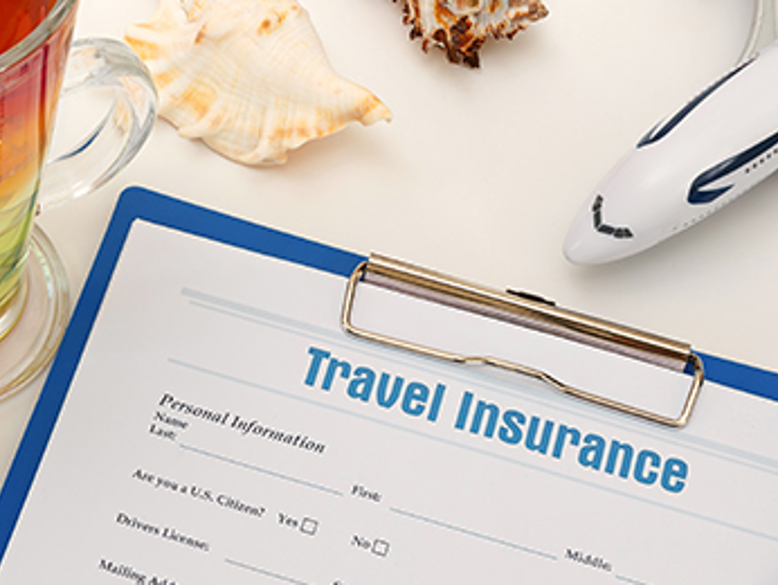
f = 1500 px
sensor-to-glass mug handle seen at 113,127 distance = 15.1 inches
the metal clip on clipboard seen at 525,318 range from camera = 16.3 inches
pixel 632,298 to pixel 480,370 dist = 2.2 inches
range to pixel 632,298 = 17.0 inches
range to pixel 261,28 = 17.2 inches
pixel 160,208 distance from lens = 16.9 inches
depth to pixel 480,370 = 16.1 inches
